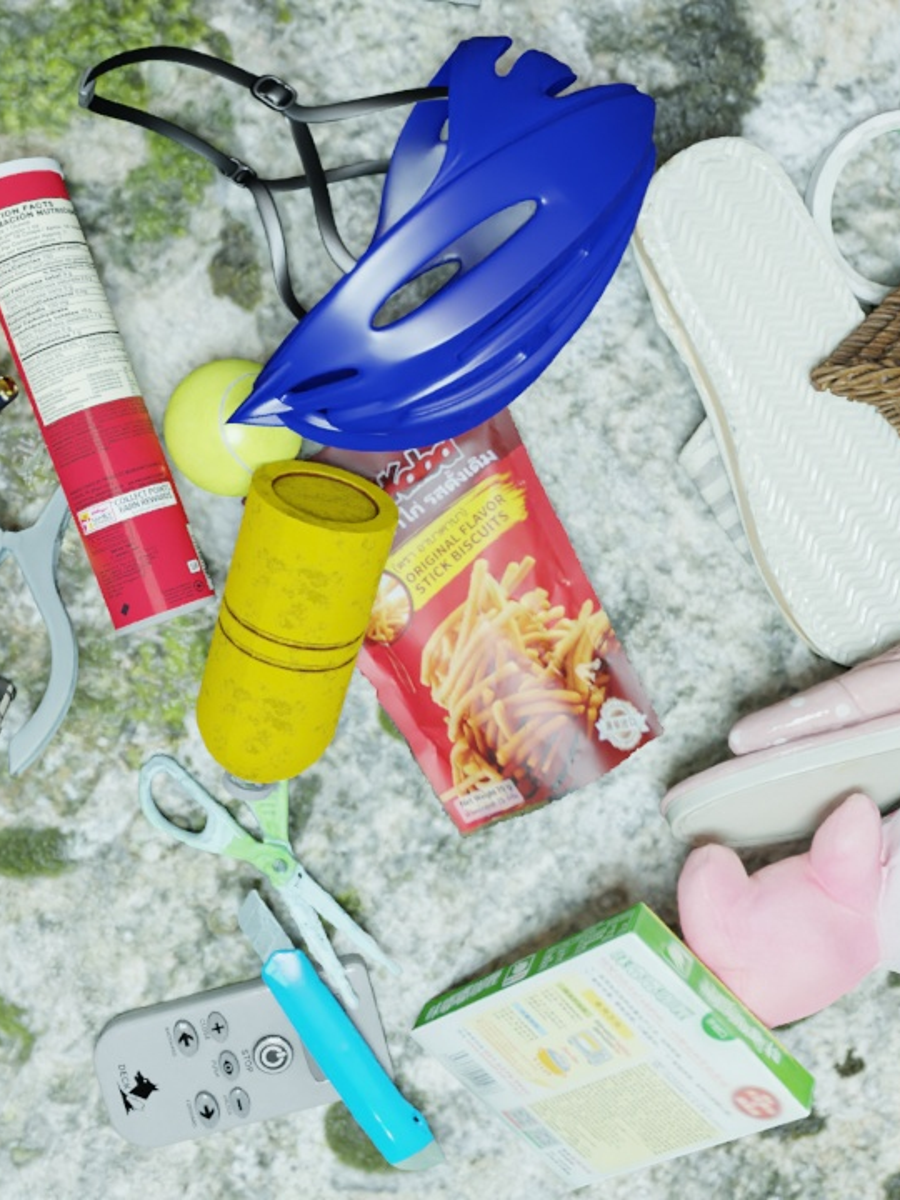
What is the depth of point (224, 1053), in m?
0.799
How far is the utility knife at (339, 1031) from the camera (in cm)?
79.3
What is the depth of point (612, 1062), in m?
0.762
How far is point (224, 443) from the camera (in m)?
0.693
